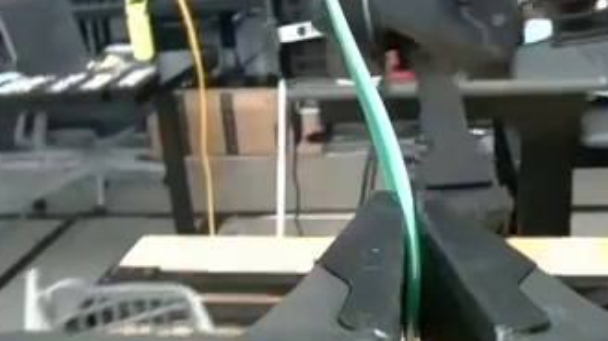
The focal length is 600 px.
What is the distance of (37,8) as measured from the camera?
9.385ft

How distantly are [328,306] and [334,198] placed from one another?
283.3 cm

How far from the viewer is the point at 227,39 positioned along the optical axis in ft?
11.744

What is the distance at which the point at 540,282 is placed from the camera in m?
0.069

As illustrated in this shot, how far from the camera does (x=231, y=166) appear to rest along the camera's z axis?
313.6cm

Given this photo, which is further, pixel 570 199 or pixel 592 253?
pixel 570 199

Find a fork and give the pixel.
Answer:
[345,37]

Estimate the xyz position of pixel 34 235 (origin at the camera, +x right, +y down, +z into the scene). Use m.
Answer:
(-1.225, 0.287, 2.798)

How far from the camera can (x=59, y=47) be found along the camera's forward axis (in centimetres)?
268.2

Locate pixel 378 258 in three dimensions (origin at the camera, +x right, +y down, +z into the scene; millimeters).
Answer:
(9, 11, 76)

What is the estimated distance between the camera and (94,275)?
2.429 meters

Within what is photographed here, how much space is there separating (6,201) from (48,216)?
0.378m

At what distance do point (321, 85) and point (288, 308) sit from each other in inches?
33.17

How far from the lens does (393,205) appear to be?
0.096m

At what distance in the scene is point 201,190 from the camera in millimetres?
2863

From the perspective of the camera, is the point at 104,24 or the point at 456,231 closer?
the point at 456,231

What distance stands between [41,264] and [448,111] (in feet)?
7.779
